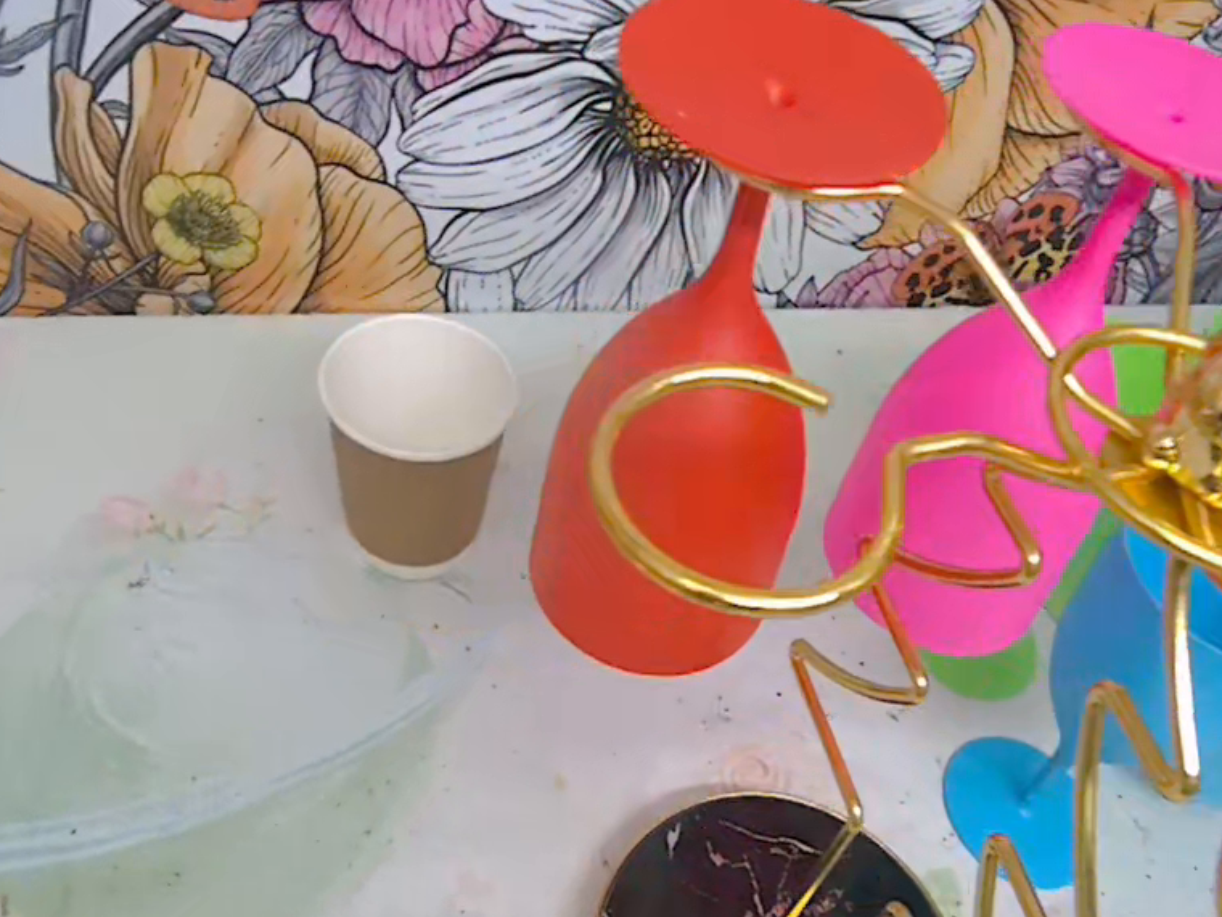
Query: Before I do anything, I need to know how wide the paper cup is.
Result: Best guess: 76 mm.
Query: Depth to the paper cup, please.
Result: The paper cup sits about 495 mm away.
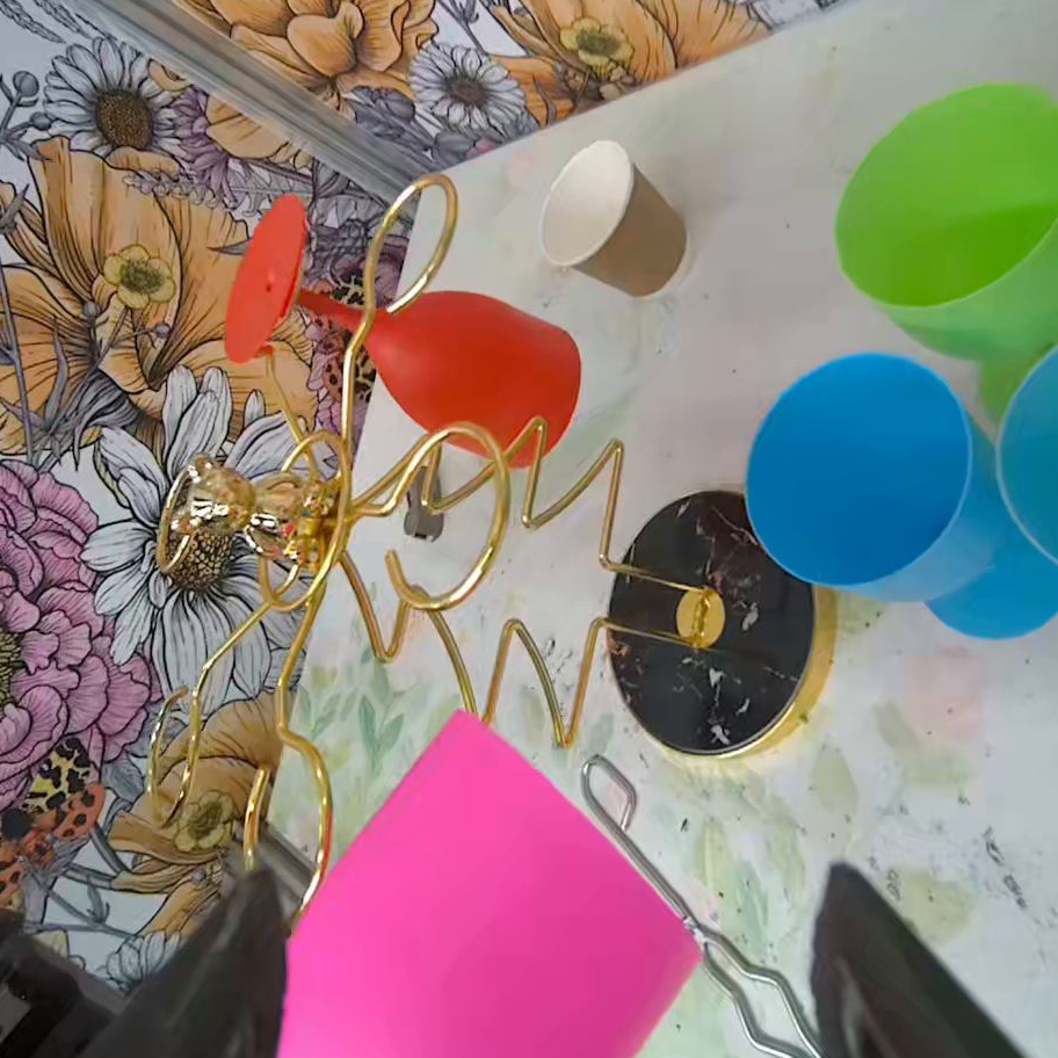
Query: Depth to the tan cup, please.
Result: The tan cup sits about 525 mm away.
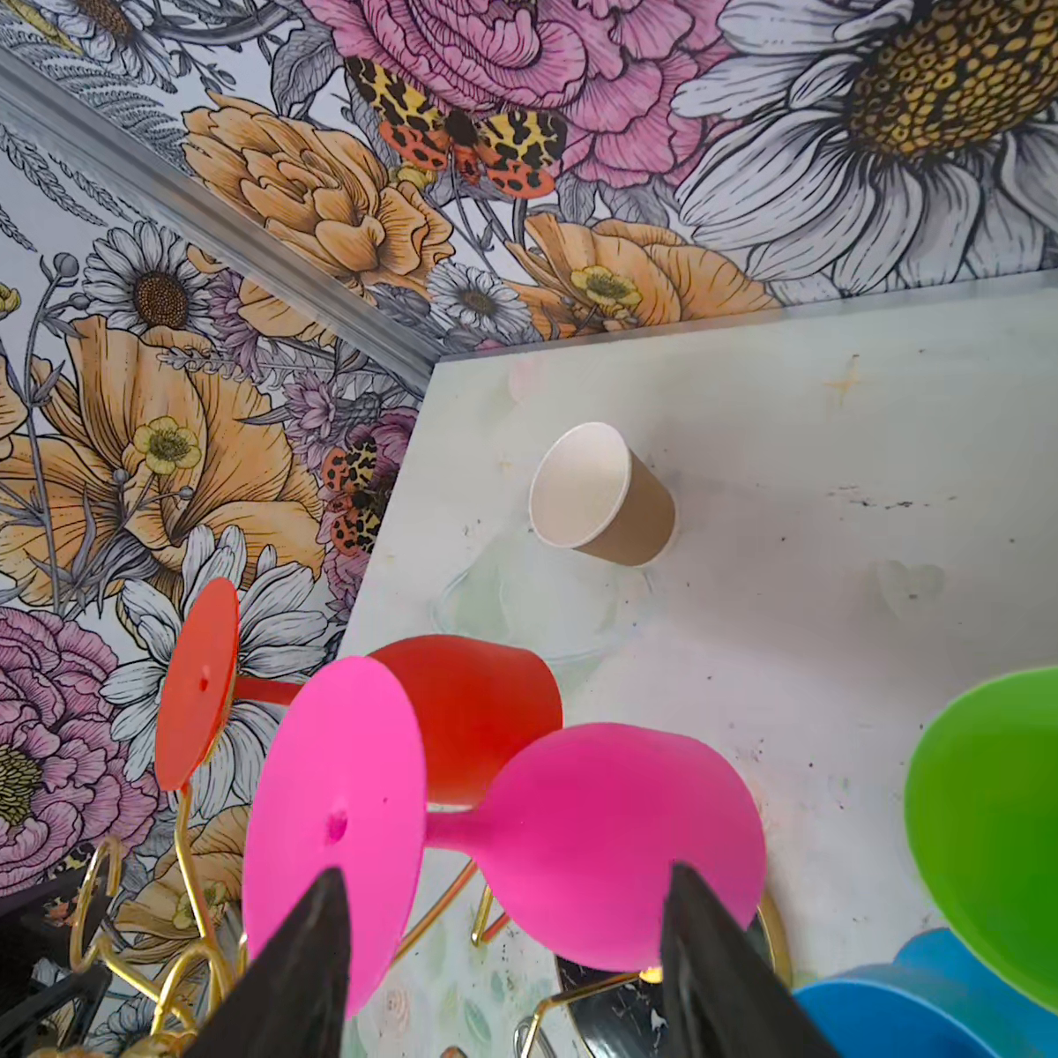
Query: Depth to the tan cup, please.
Result: The tan cup sits about 400 mm away.
